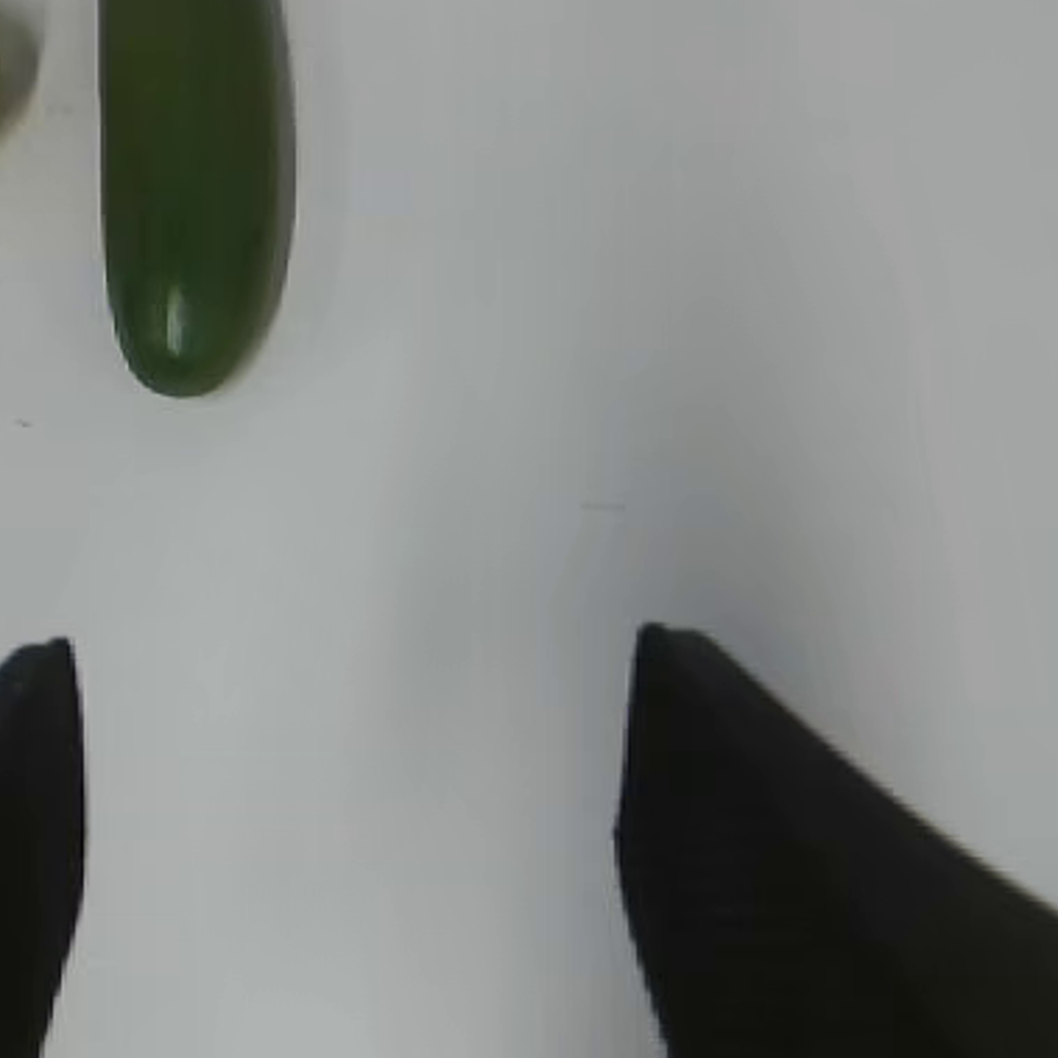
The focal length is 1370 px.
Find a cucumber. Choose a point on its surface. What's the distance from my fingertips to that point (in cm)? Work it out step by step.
Where the fingertips would meet: at (350, 719), depth ≈ 12.1 cm
Cucumber: at (194, 93), depth ≈ 35.0 cm
Ahead = object depth - fingertip depth = 35.0 - 12.1 = 22.9 cm
Right of the fingertips ≈ -4.2 cm
Down from the fingertips ≈ -11.2 cm
Distance = √(ahead² + right² + down²) = √(22.9² + (-4.2)² + (-11.2)²) = 25.8 cm
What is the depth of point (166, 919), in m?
0.317
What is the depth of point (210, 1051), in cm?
30.6
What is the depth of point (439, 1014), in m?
0.305
